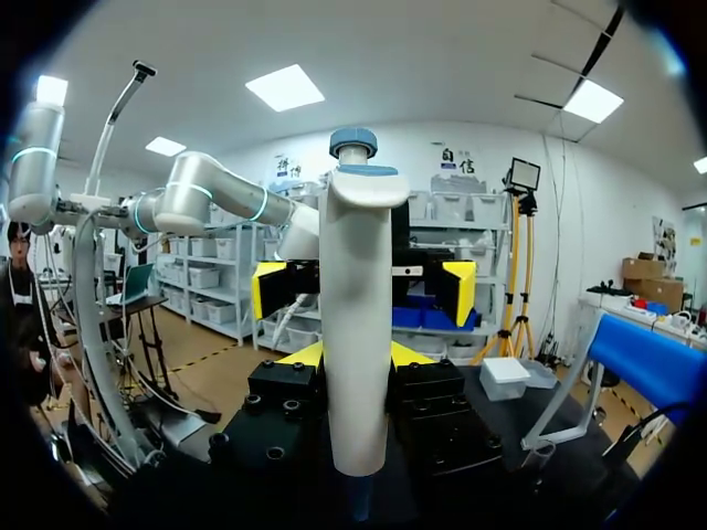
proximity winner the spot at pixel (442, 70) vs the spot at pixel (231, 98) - The spot at pixel (442, 70)
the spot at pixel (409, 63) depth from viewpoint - 4.5 feet
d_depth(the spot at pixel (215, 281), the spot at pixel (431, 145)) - 1.8 feet
